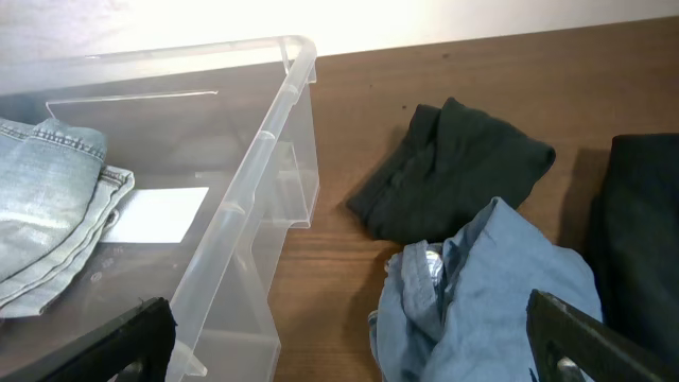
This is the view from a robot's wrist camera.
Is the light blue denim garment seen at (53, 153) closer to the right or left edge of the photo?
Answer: Left
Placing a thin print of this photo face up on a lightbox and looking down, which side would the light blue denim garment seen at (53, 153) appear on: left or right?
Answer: Left
